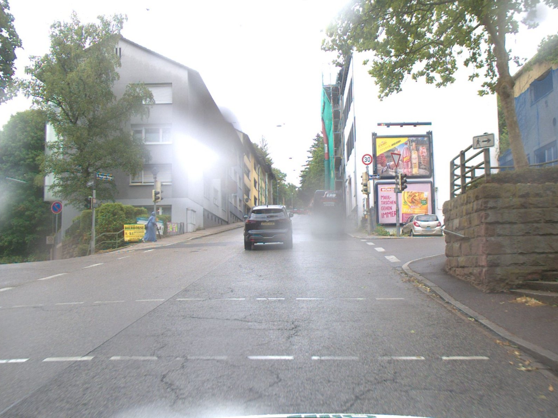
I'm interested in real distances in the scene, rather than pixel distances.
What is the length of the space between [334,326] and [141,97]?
106ft

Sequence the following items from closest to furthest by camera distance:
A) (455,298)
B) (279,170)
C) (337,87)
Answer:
(455,298), (279,170), (337,87)

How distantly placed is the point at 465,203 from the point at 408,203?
26.9 metres

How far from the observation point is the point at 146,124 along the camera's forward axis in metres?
40.6

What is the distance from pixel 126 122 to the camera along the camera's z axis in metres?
36.3

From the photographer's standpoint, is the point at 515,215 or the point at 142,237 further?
the point at 142,237

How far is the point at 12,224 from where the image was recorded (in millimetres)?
57343

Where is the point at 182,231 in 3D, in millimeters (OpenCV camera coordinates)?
(-6715, 1529, 39703)

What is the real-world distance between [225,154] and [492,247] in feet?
156

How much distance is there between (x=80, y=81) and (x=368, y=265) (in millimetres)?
24979

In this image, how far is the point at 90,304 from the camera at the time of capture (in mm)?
9667

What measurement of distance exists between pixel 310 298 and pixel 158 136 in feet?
108

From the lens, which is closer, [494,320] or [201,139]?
[494,320]

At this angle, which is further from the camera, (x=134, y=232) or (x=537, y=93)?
(x=537, y=93)

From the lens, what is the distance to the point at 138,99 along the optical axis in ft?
120

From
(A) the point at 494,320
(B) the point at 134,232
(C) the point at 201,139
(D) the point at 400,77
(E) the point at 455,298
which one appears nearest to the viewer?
(A) the point at 494,320

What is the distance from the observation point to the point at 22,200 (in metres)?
58.4

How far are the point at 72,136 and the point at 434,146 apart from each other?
77.4 feet

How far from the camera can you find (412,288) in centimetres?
1095

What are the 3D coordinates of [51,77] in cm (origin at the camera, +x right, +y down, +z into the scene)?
(-1389, -767, 3491)

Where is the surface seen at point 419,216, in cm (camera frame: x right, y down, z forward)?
(783, 40, 3107)

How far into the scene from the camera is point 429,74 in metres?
16.7

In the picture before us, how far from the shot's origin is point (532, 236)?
990cm
